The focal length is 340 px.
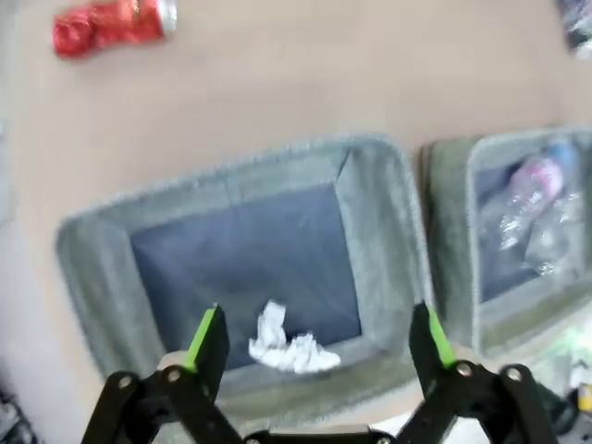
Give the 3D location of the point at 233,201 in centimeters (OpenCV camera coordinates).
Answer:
(-6.1, -2.4, 30.6)

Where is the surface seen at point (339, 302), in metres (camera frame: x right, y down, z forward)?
(0.041, 0.076, 0.332)

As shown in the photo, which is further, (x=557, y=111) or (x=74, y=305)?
(x=557, y=111)

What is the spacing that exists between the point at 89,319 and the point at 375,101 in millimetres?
336

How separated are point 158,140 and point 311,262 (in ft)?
0.62

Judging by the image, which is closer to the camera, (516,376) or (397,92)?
(516,376)

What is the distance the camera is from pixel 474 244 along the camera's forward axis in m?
0.26

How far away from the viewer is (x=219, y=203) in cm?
30.4

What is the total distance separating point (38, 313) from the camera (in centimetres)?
29.3

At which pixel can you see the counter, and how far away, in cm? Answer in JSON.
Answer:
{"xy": [304, 82], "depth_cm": 30.6}

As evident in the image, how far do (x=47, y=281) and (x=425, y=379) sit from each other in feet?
1.21

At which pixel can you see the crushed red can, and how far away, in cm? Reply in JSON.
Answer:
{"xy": [112, 24], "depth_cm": 23.4}

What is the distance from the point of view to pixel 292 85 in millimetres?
305

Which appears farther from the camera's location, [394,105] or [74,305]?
[394,105]

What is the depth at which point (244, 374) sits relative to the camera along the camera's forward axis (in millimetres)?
325

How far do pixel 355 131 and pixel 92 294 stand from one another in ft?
0.95

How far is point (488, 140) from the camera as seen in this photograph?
24.9 cm

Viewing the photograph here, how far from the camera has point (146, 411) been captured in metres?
0.09

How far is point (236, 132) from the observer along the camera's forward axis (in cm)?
30.4
